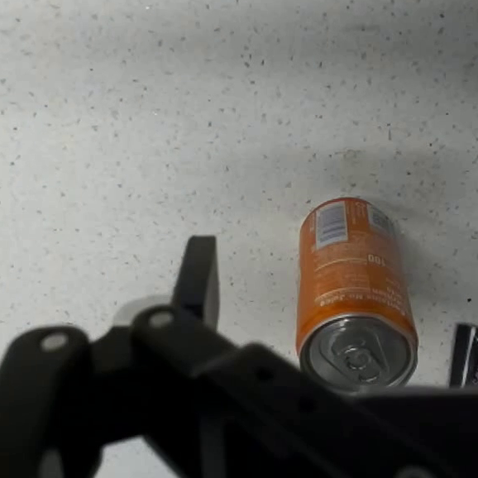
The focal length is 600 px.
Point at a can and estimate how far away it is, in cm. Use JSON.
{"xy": [357, 337], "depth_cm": 26.7}
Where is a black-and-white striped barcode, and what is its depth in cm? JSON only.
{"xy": [332, 226], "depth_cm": 32.5}
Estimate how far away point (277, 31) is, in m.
0.307
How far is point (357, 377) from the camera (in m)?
0.278
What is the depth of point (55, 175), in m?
0.355
